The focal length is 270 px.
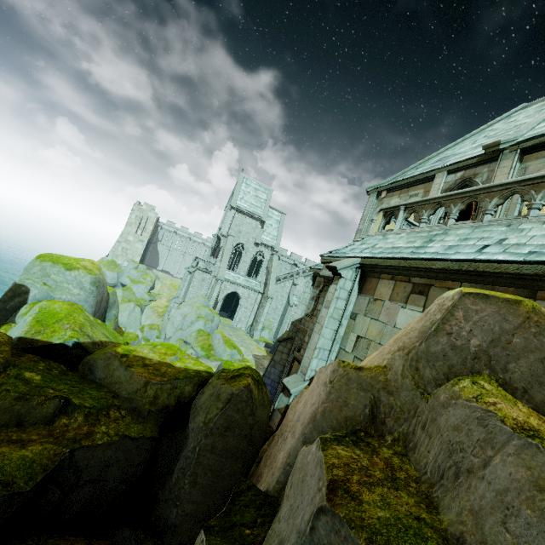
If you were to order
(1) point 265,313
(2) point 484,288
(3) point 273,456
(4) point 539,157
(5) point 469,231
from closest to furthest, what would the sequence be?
(3) point 273,456 → (2) point 484,288 → (5) point 469,231 → (4) point 539,157 → (1) point 265,313

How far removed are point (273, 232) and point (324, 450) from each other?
39.0 m

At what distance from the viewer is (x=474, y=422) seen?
93.9 inches

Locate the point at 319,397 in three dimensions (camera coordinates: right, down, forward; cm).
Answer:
(69, 182, 397)

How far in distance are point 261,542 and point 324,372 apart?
2.29m

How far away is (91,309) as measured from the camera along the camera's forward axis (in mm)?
9625

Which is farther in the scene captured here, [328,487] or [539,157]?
[539,157]

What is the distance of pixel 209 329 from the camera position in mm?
27484

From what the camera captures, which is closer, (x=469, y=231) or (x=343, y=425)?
(x=343, y=425)

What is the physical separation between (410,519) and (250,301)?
122 feet

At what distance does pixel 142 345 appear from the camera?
7285 mm

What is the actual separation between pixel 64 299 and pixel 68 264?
1.27 m

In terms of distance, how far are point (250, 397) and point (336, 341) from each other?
4556mm

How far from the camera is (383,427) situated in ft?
10.8

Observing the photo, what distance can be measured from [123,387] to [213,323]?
25902mm

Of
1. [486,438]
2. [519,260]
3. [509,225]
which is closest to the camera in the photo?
[486,438]

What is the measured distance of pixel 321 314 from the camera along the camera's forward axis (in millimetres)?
9383

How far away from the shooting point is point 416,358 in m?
3.47

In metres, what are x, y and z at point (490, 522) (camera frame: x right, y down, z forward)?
(1.46, 1.67, 1.83)

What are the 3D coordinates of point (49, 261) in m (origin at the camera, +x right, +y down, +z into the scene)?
(-7.53, -0.36, 9.22)

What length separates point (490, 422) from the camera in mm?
2248

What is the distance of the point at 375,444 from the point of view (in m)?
3.10

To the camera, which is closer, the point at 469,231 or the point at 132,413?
the point at 132,413
